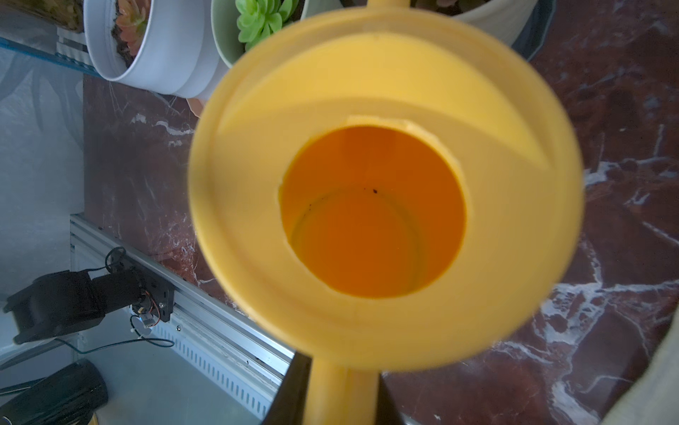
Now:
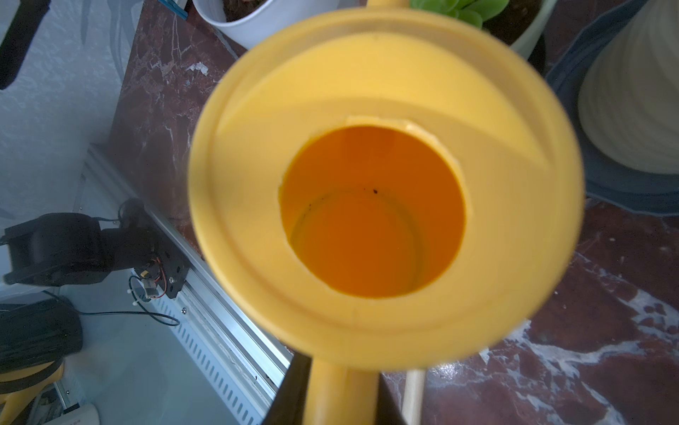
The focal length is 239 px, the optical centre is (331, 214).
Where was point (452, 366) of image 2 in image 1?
hidden
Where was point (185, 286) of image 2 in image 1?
[175, 307]
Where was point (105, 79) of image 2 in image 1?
[69, 155]
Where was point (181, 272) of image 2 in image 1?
[168, 296]
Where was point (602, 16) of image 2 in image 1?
out of view
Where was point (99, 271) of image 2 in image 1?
[96, 317]
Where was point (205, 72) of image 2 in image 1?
[144, 121]
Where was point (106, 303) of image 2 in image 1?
[118, 349]
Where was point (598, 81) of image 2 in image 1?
hidden
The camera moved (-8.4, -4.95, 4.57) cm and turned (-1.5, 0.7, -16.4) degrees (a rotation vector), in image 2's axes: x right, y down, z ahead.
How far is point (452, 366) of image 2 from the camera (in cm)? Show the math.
Match in image 1: hidden, so can't triangulate
Depth by eye ≈ 22.0 cm
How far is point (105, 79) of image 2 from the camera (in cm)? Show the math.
Match in image 1: (69, 155)
Lens distortion: small, but non-square pixels can throw off triangulation
Depth by eye ≈ 50.6 cm
